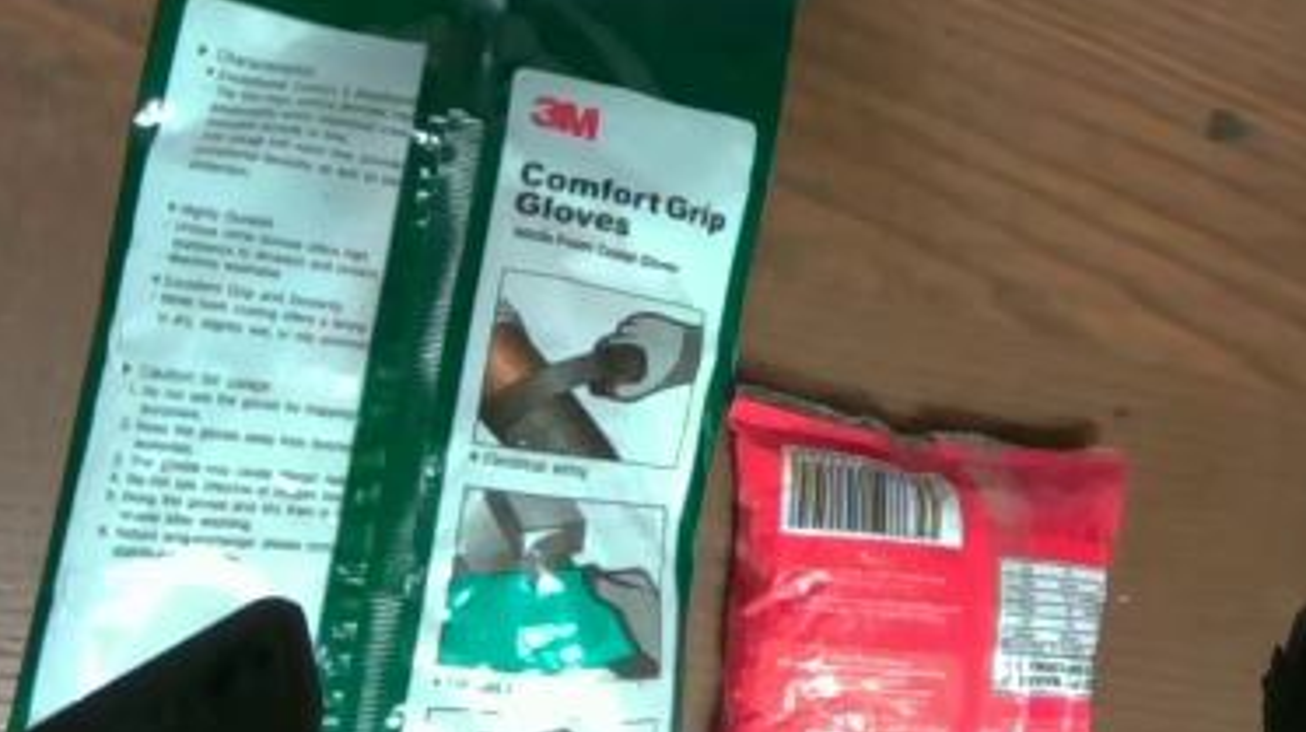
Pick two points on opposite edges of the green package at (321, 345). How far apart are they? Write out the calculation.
Physical size ~ 13.2 cm
Edge pixels: (103, 302), (715, 423)
Size in the image = sqrt((715 - 103)**2 + (423 - 302)**2) = 624 px
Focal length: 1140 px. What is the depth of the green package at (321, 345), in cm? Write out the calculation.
Depth = focal length * physical size / size in the image = 1140 * 13.2 / 624 = 24.1 cm
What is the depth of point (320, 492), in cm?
23.6
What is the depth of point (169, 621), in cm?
22.5
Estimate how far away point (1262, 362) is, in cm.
34.9
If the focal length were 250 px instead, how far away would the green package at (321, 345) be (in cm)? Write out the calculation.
Depth = focal length * physical size / size in the image = 250 * 13.2 / 624 = 5.3 cm
